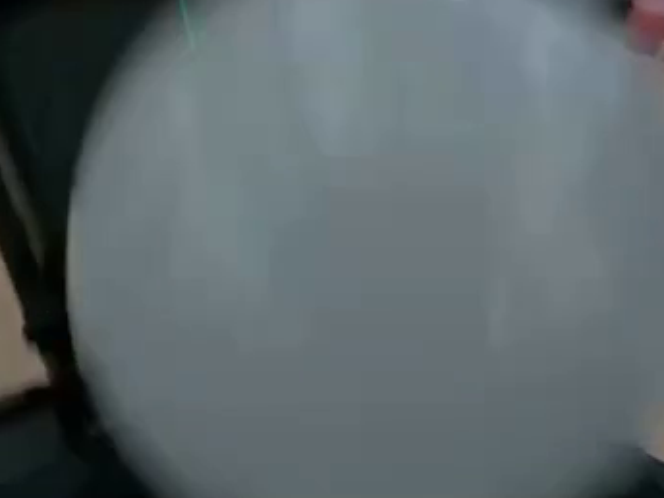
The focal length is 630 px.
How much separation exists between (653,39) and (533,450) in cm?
54.5

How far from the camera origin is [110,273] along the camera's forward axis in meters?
0.060

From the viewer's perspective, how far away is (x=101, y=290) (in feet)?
0.197

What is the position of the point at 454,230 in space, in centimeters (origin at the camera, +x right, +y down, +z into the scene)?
(1.1, -0.2, 5.9)

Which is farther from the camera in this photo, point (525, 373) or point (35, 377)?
point (35, 377)

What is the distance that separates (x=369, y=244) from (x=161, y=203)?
20mm

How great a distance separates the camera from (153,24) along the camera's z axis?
0.093 meters

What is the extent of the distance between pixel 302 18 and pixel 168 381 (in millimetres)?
38

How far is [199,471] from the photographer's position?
5.8 cm

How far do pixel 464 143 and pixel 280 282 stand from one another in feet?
0.070

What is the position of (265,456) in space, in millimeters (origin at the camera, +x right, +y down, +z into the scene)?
(-6, 19, 57)

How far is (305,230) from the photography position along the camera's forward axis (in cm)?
5.8

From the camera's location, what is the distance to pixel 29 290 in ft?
0.427

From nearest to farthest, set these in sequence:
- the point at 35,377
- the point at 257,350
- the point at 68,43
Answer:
the point at 257,350 < the point at 68,43 < the point at 35,377

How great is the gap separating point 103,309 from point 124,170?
0.045 ft

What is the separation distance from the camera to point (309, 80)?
2.44 inches

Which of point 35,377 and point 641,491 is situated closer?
point 641,491

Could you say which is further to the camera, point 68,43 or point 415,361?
point 68,43

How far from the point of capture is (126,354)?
0.193 ft

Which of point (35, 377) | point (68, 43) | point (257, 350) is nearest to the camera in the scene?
point (257, 350)

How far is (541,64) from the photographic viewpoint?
64mm

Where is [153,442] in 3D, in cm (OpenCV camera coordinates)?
(-1.7, 1.9, 5.9)
